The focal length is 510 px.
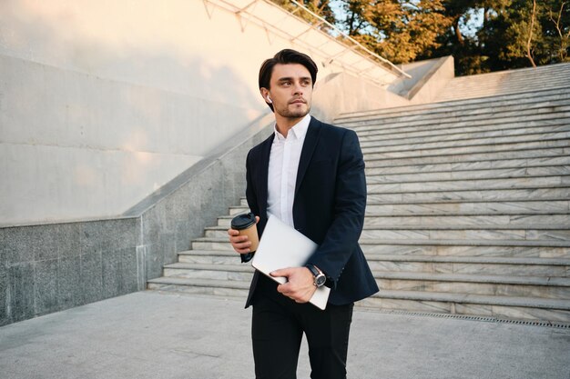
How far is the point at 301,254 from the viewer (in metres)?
1.96

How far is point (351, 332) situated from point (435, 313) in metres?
1.08

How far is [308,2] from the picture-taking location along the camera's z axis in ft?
77.2

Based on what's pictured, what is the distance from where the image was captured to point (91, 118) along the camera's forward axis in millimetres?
7203

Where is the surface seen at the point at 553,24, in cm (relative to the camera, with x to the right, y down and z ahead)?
(1336, -821, 2564)

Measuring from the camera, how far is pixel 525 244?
19.1 ft

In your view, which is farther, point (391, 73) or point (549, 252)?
point (391, 73)

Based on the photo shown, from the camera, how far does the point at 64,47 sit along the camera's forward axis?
6934 millimetres

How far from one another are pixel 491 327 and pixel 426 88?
1532cm

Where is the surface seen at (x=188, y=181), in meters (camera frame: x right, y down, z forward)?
(-1.50, -0.13, 8.06)

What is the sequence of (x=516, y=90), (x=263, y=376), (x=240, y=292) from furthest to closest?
(x=516, y=90)
(x=240, y=292)
(x=263, y=376)

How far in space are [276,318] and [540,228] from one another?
492 centimetres

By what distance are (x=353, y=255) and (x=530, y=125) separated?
8167 millimetres

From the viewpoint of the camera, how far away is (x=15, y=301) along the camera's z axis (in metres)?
5.52

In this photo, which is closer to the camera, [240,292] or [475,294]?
[475,294]

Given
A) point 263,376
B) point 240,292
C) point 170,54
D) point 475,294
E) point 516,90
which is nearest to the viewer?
point 263,376

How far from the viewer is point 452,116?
1059cm

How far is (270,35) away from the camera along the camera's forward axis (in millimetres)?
12648

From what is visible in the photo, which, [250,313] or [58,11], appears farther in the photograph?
[58,11]

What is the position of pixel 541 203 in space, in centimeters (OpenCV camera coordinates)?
(328, 17, 658)

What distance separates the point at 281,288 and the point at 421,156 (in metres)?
7.54

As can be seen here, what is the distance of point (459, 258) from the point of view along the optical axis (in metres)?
5.96

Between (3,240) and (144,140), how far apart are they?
3.14 metres
